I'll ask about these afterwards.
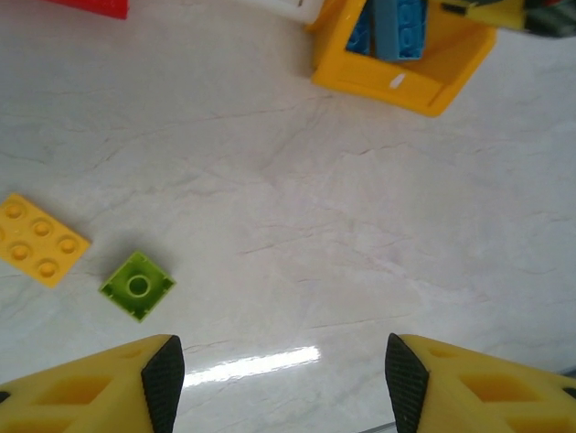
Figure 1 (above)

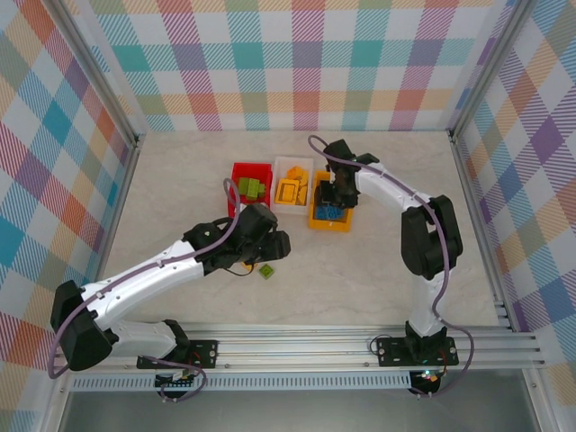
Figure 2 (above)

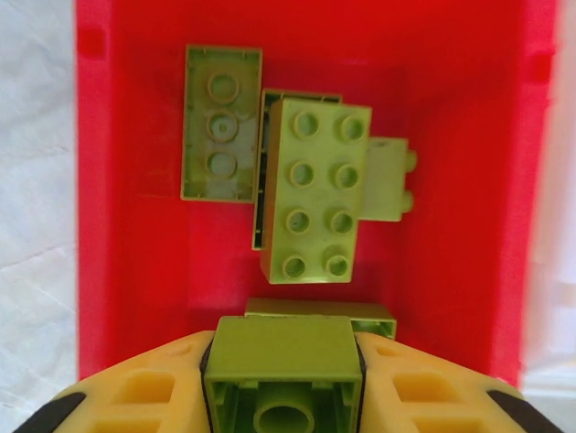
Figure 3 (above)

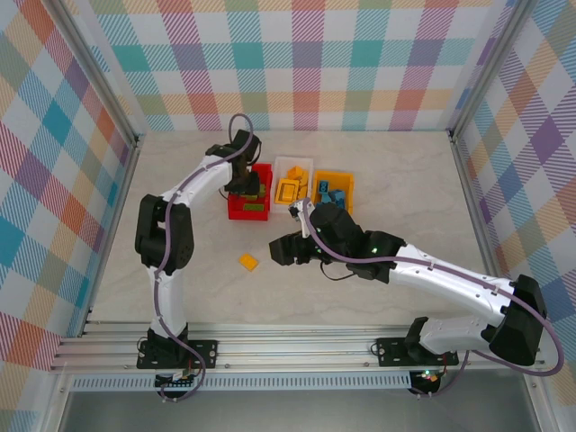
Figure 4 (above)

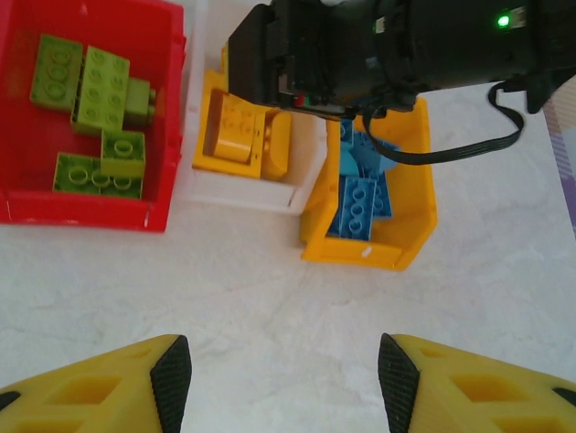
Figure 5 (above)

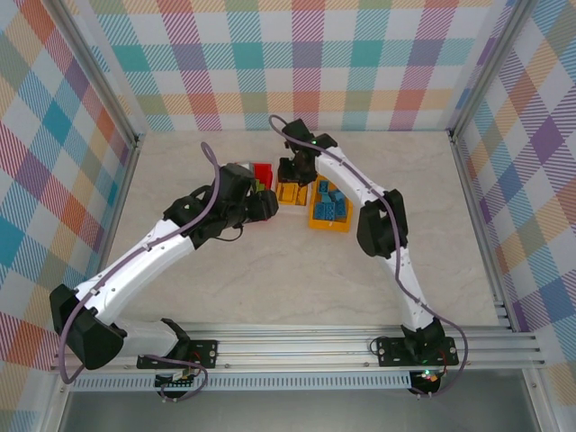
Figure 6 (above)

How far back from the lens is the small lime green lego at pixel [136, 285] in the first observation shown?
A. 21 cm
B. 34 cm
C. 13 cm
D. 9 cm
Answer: A
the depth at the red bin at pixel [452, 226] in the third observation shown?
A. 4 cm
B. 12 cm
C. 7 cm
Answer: B
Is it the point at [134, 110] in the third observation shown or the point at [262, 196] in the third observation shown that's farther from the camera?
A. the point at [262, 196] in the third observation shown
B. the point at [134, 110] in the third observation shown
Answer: A
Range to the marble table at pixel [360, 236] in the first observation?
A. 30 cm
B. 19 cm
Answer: A
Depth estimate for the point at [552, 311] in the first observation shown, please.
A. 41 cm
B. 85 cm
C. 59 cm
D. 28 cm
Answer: A
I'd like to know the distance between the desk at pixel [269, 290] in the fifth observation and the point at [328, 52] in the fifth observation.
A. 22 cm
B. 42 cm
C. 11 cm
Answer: A
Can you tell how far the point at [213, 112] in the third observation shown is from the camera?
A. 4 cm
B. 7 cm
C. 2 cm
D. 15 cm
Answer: D
